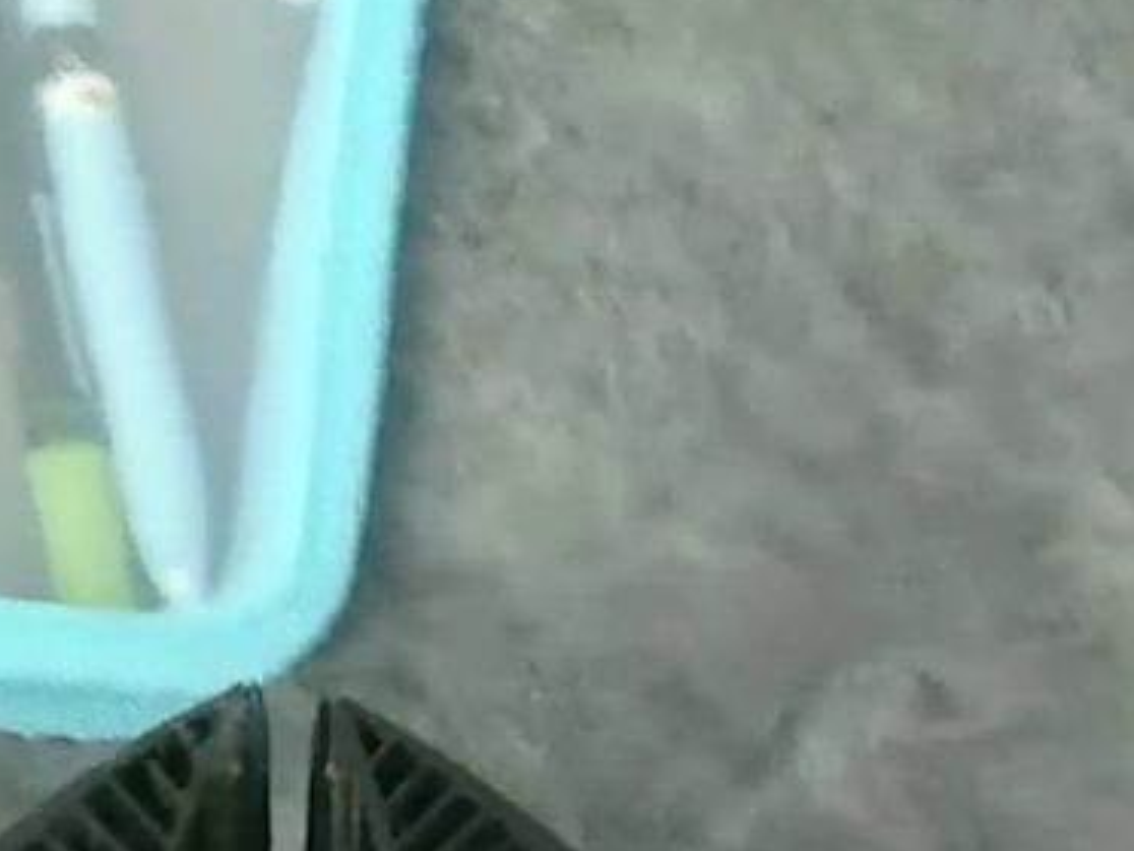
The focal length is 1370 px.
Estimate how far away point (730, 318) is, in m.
0.20
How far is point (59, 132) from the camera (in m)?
0.20
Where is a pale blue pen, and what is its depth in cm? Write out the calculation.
Location: (99, 208)
Edges: (49, 202), (141, 182)
Size in the image = sqrt((141 - 49)^2 + (202 - 182)^2) = 94 px
True size ≈ 1.3 cm
Depth = focal length * true size / size in the image = 1370 * 1.3 / 94 = 18.9 cm
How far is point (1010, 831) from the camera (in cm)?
19.1
